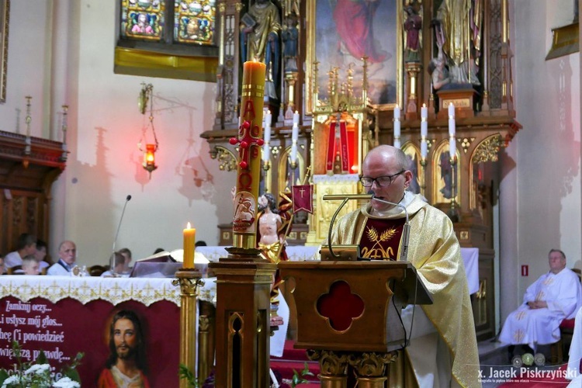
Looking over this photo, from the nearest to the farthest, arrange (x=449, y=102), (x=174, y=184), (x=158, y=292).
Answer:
(x=158, y=292) → (x=449, y=102) → (x=174, y=184)

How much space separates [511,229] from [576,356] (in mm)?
7027

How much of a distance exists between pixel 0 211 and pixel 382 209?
8987 mm

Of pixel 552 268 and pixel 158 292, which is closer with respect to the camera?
pixel 158 292

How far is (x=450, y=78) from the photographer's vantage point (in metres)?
11.0

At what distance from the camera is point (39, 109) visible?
12539mm

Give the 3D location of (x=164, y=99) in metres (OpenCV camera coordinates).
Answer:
(-2.18, -1.63, 13.45)

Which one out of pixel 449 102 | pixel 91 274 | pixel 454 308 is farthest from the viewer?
pixel 449 102

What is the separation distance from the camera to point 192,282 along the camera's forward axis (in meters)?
5.18

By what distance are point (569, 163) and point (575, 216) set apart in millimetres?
782

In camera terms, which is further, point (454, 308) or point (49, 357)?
point (49, 357)

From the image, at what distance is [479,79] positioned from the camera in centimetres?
1109

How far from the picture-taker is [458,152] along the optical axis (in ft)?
35.4

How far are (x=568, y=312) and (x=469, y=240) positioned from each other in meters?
1.50

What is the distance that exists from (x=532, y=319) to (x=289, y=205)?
327cm

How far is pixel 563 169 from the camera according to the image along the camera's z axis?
11.3 metres

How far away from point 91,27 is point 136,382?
8.90 meters

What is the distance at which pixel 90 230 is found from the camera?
12.9 metres

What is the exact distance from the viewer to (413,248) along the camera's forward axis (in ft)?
12.8

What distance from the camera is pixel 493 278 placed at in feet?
37.1

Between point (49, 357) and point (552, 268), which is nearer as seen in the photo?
point (49, 357)

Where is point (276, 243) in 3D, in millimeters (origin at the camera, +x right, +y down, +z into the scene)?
(-145, 499, 7879)

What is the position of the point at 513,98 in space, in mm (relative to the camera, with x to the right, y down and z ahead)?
(3267, -1397, 11438)
